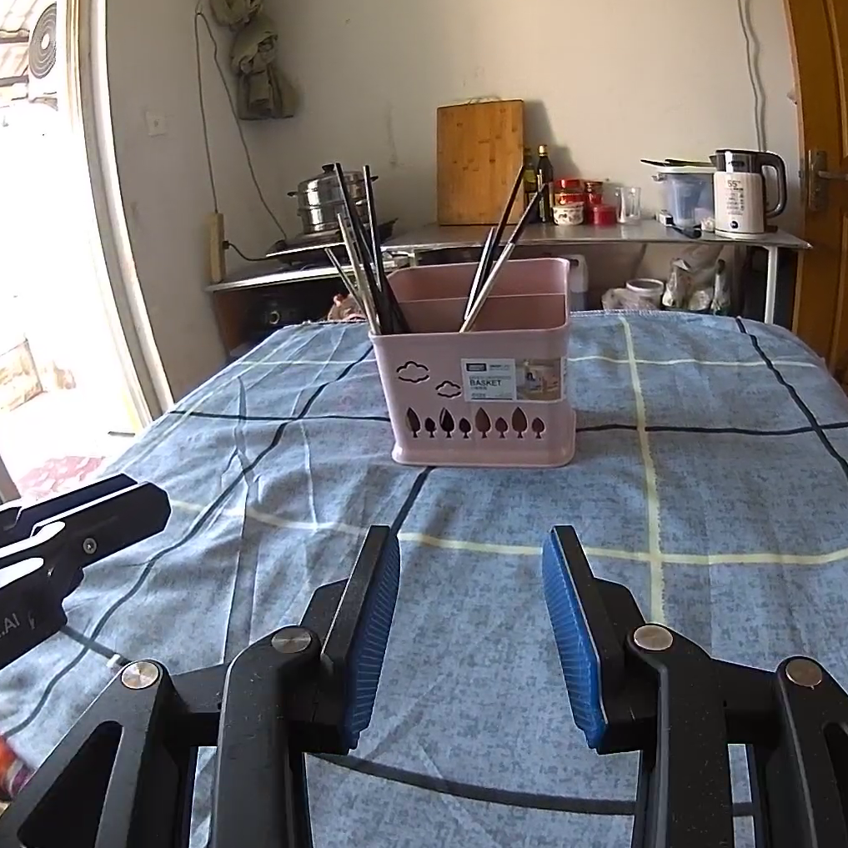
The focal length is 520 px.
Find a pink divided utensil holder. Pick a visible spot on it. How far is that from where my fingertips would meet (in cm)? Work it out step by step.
Where the fingertips would meet: pixel (471, 555), depth ~ 12.9 cm
Pink divided utensil holder: pixel (514, 415), depth ~ 38.3 cm
Forward = object depth - fingertip depth = 38.3 - 12.9 = 25.4 cm
Right of the fingertips ~ 3.4 cm
Down from the fingertips ~ -3.5 cm
Straight-line distance = sqrt(forward**2 + right**2 + down**2) = sqrt(25.4**2 + 3.4**2 + (-3.5)**2) = 25.9 cm
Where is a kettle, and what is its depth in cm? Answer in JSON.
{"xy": [741, 186], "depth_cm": 108.5}
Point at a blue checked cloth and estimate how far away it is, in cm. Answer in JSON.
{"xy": [727, 484], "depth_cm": 33.1}
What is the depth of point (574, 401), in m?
0.475
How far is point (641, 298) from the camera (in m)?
1.565
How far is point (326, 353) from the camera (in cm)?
66.9
